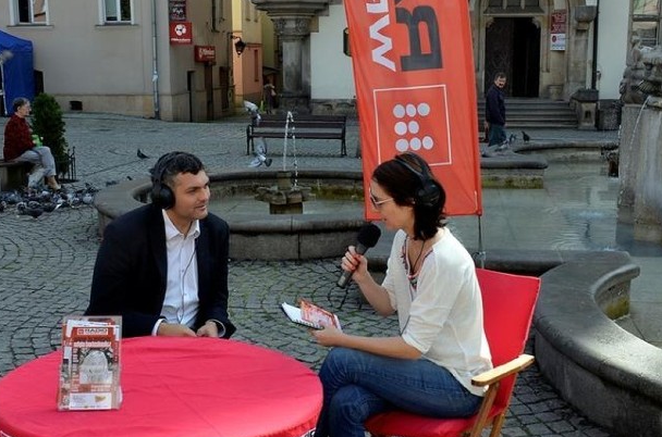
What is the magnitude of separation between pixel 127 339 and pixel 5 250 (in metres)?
6.30

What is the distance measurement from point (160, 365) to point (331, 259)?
17.4 feet

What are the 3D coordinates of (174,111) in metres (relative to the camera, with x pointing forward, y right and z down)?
(31.54, -5.38, -3.69)

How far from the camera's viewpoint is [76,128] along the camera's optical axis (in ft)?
86.1

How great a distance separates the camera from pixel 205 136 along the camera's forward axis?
2486cm

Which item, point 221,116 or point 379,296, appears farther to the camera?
point 221,116

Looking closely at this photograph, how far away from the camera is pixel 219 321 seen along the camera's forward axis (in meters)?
4.32

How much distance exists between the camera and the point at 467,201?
6113mm

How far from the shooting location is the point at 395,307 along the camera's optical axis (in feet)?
13.3

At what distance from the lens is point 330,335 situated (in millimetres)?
3606

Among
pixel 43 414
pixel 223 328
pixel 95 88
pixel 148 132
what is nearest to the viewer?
pixel 43 414

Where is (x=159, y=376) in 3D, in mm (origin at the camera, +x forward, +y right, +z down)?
(3463, -648, 599)

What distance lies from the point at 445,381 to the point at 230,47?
36.2 meters

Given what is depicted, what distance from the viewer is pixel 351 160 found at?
18547mm

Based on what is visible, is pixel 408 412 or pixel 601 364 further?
pixel 601 364

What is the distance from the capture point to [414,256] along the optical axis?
3.79 m

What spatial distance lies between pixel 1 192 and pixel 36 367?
10.2 metres

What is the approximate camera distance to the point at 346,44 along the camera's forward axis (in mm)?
28355

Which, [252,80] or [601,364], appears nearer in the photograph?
[601,364]

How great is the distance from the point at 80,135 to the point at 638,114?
17.8 metres

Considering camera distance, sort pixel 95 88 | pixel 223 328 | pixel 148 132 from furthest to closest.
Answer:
pixel 95 88, pixel 148 132, pixel 223 328

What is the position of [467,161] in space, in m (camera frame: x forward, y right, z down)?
(6.06, 0.90, -0.38)

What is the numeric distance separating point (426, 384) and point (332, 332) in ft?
1.40
